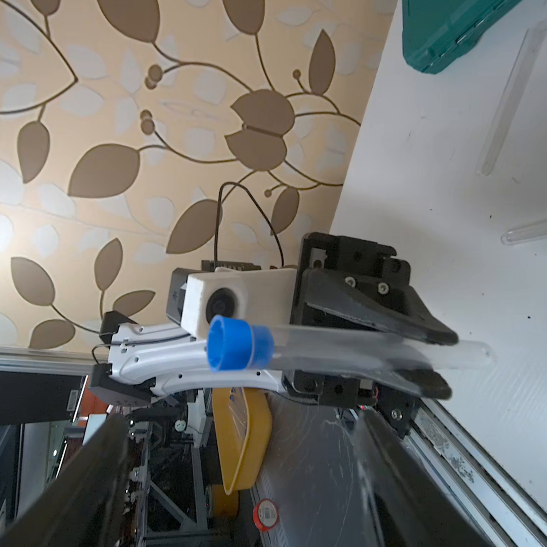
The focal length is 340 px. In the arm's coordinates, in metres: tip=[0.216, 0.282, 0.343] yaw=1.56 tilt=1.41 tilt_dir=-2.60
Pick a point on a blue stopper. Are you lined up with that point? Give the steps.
Blue stopper: at (234, 345)
Where the gripper would land, going straight down: right of the picture
Gap right in the picture: about -0.005 m
Gap up in the picture: about 0.024 m
Picture right, in the arm's axes = (cos(yaw), sin(yaw)) = (cos(1.56), sin(1.56)) = (0.011, 1.000)
Picture up, in the arm's axes = (-sin(yaw), cos(yaw)) = (-1.000, 0.011)
Move = gap right * picture right + gap up * picture up = -0.005 * (0.011, 1.000) + 0.024 * (-1.000, 0.011) = (-0.024, -0.005) m
Goal = tip + move = (0.216, 0.282) + (-0.024, -0.005) = (0.192, 0.277) m
Length of the move = sqrt((-0.024)^2 + (-0.005)^2) = 0.025 m
Lined up (within 0.02 m)? 0.025 >= 0.02, so no
